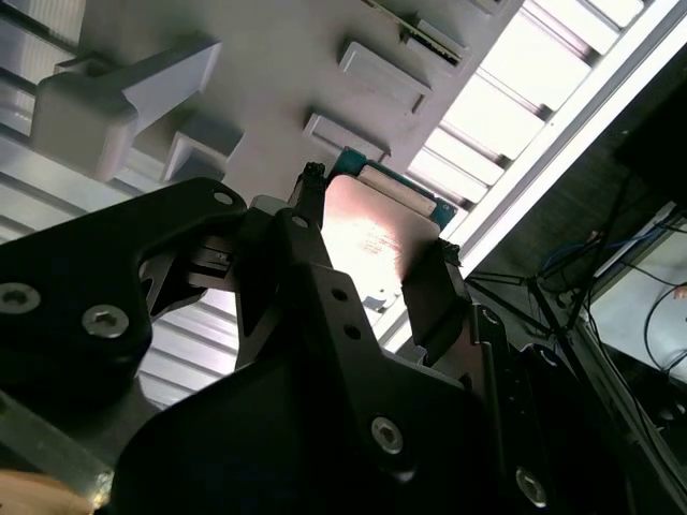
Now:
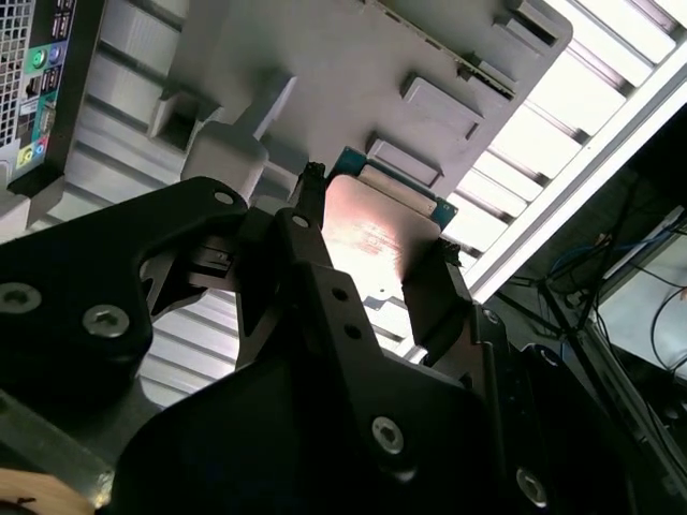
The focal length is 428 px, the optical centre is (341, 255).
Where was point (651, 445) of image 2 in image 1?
[642, 448]
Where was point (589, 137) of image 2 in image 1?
[553, 113]
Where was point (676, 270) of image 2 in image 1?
[670, 269]
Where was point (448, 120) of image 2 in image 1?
[391, 92]
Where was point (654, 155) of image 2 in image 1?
[646, 149]
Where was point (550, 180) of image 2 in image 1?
[511, 162]
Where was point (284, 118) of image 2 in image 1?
[211, 91]
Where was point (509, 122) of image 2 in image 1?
[461, 95]
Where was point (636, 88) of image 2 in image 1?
[601, 56]
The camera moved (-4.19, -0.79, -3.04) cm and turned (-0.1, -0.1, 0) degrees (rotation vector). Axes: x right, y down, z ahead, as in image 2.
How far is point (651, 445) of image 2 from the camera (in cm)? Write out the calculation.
In image 1: (642, 448)
Lens distortion: small
Without the rotation = (642, 448) rotated by (0.1, 0.1, 0) degrees = (643, 447)
Shift in x = 643 - 651 = -8 px, too small to triangulate
Depth ≈ 101.2 cm
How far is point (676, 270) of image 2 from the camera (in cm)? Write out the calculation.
In image 1: (670, 269)
Lens distortion: small
Without the rotation = (670, 269) rotated by (0.1, 0.1, 0) degrees = (671, 268)
Shift in x = 671 - 676 = -5 px, too small to triangulate
Depth ≈ 121.1 cm
